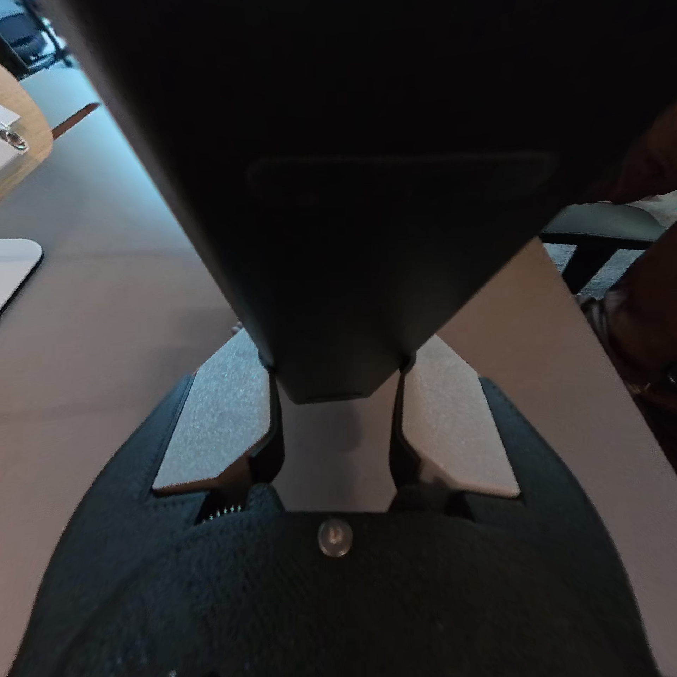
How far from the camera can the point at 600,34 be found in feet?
0.083

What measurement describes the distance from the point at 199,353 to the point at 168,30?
0.661ft

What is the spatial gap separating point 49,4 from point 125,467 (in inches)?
2.93

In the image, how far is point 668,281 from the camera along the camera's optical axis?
0.289 meters

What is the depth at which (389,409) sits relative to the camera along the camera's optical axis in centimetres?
18.4

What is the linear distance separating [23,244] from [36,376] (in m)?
0.150

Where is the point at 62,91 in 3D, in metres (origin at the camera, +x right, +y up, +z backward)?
(-0.453, 0.405, -0.465)

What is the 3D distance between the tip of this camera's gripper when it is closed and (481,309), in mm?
143

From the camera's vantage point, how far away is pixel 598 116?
31mm

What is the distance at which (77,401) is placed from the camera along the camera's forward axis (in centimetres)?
18.0

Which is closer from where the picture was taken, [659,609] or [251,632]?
[251,632]

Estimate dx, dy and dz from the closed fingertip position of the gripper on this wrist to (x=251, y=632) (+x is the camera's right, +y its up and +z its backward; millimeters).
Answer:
(-12, -56, 112)

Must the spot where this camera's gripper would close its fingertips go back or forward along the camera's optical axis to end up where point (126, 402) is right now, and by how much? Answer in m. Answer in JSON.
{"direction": "forward", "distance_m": 0.029}

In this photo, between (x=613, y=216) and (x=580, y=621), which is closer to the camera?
(x=580, y=621)

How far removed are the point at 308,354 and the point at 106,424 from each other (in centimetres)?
16.6

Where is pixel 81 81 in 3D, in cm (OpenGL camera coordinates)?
(-44.6, 44.5, -49.2)

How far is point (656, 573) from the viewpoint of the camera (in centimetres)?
14.1

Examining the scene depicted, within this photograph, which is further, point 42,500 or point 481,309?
point 481,309

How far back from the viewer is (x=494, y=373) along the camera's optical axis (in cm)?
20.1

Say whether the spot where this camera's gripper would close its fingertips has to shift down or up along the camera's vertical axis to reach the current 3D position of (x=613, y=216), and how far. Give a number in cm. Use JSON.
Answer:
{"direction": "up", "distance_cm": 16.7}

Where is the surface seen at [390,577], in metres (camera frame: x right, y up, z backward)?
(0.008, -0.038, -0.045)

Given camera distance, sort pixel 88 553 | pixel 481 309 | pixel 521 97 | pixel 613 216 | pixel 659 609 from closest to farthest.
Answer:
pixel 521 97 → pixel 88 553 → pixel 659 609 → pixel 481 309 → pixel 613 216

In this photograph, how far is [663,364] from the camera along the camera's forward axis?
0.276 metres

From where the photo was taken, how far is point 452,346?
0.699 ft

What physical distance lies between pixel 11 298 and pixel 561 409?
41.4 centimetres

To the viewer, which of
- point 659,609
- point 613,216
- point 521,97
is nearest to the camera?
point 521,97

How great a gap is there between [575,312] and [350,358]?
242 millimetres
